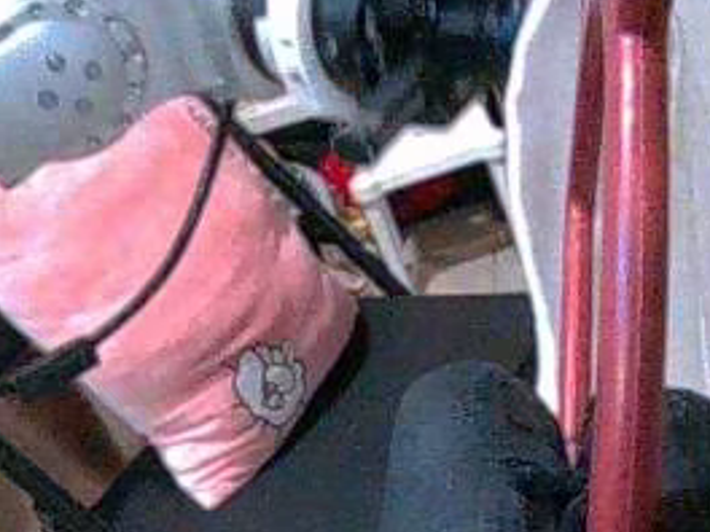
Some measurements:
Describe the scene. A pink cushion with a small grey figure rests on a black seat, with a dark, curved bar crossing in front of it. A shiny red tube and a pale surface are close to the camera on the right. White and grey objects clutter the background.
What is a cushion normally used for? Comfort and support when sitting
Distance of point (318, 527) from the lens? I'd say 87.4 cm.
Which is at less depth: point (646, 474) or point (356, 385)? Pretty sure it's point (646, 474).
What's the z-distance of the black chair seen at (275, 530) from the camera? That's 88.7 cm.
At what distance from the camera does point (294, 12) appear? It's about 35.7 cm away.
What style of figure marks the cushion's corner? Cartoon
